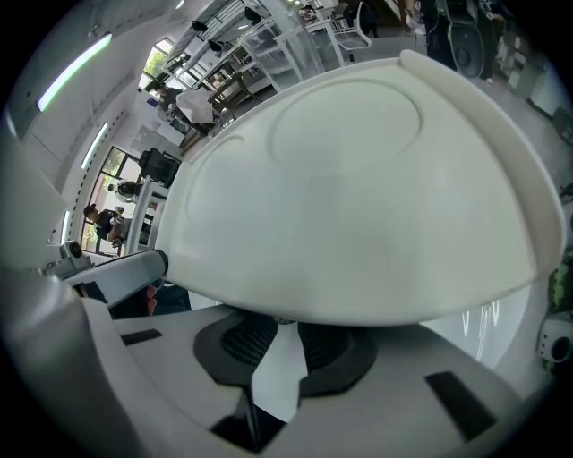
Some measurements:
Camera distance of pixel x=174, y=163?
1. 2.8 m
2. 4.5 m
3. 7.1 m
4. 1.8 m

4

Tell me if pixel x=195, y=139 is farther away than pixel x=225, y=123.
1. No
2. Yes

2

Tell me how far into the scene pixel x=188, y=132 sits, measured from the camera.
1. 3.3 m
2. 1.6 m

1

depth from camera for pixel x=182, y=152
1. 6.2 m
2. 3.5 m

2

